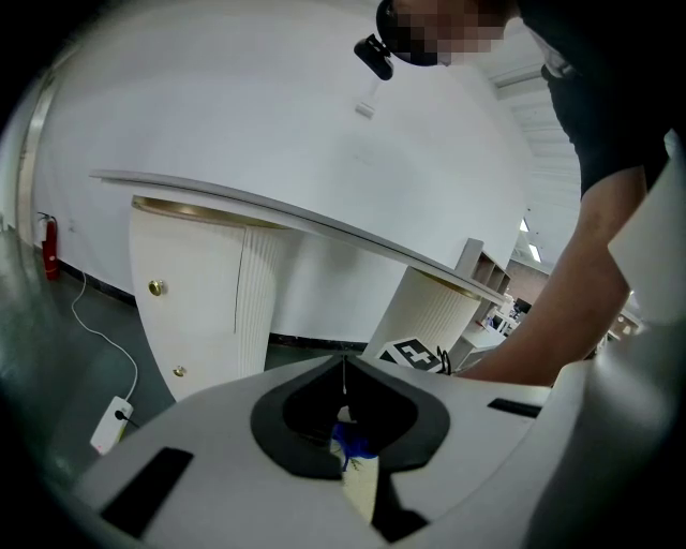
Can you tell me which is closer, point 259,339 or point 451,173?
point 259,339

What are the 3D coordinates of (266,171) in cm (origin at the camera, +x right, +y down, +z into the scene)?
(-31.6, -44.0, 56.3)

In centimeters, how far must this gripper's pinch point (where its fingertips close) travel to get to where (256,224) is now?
24.7

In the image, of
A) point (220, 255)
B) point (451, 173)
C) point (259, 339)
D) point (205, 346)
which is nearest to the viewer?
point (220, 255)

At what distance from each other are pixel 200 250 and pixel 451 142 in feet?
4.106

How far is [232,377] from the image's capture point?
347 millimetres

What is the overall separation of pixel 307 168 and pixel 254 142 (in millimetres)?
254

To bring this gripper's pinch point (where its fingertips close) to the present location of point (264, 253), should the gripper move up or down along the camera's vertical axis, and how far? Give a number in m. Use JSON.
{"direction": "up", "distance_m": 0.098}

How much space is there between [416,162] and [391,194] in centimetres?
23.7

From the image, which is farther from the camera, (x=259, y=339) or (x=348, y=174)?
(x=348, y=174)

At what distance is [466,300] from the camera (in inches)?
16.31

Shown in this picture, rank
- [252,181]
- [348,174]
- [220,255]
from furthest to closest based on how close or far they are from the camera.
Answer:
[348,174], [252,181], [220,255]

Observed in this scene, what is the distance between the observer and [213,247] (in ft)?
0.689

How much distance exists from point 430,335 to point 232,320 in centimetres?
54.1

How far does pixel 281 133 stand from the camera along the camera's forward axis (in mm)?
515

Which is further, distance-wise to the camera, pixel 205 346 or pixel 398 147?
pixel 398 147

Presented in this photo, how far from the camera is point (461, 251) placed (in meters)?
0.985

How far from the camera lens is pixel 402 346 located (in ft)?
0.655

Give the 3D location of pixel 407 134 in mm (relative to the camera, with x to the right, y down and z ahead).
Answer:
(330, -723, 627)

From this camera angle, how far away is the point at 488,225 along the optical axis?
980 millimetres

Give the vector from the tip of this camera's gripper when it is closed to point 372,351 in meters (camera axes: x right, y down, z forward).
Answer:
(0.111, 0.243, 0.496)

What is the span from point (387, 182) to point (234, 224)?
2.388 feet

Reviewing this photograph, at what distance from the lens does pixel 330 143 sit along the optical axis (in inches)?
22.85

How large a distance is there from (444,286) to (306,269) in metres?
0.585

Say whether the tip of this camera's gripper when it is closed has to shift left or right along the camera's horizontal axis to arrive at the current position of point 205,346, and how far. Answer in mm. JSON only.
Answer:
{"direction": "left", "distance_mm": 301}

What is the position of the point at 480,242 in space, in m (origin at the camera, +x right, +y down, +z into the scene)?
(0.951, -0.236, 0.902)

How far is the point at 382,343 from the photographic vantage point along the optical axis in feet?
1.859
